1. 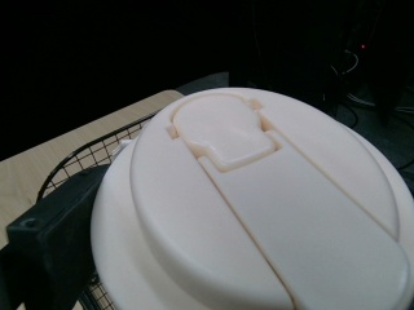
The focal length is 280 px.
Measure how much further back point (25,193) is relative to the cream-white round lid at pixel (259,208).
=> I'd say 35.1 cm.
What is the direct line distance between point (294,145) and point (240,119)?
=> Looks like 1.7 cm.
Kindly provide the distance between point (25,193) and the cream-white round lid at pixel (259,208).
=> About 44.8 cm.
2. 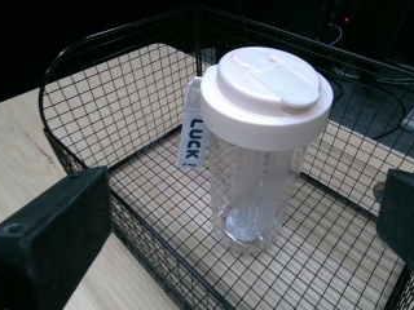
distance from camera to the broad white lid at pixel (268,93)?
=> About 15.5 cm from the camera.
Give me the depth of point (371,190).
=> Somewhere near 33.0 cm.
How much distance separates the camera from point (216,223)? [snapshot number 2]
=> Looks like 26.1 cm.
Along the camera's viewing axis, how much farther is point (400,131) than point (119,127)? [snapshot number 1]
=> About 104.8 cm further away.
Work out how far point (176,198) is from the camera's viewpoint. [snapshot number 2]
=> Looks like 32.9 cm.
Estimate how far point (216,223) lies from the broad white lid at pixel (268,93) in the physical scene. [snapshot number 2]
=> roughly 14.6 cm
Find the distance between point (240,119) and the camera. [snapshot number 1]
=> Estimated at 8.4 cm.
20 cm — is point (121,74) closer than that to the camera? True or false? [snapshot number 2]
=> False
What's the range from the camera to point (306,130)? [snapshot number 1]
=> Point (306,130) sits about 8.3 cm away.
